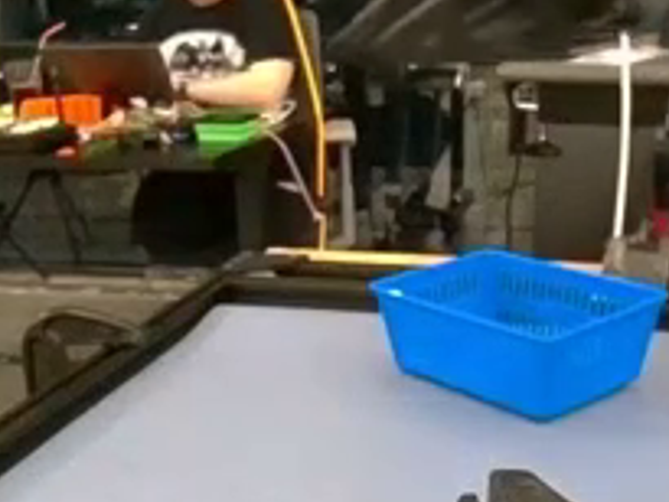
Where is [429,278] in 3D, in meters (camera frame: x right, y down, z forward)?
(0.062, 0.019, 0.690)

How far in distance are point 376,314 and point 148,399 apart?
0.684 ft

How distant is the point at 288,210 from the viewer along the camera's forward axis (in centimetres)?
247.9

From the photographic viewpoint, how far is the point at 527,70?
121.7 centimetres

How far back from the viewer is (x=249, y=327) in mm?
764

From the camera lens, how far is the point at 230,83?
8.073ft

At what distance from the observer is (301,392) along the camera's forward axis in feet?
2.10

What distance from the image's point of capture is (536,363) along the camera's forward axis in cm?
56.8

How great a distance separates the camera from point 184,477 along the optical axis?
0.53 meters

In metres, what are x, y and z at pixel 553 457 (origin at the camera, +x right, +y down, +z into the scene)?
(0.113, 0.107, 0.537)

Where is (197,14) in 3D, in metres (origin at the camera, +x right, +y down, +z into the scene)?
(-0.345, -0.594, 2.755)

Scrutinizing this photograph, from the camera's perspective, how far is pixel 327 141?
8.838 ft

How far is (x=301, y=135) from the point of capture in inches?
100.64
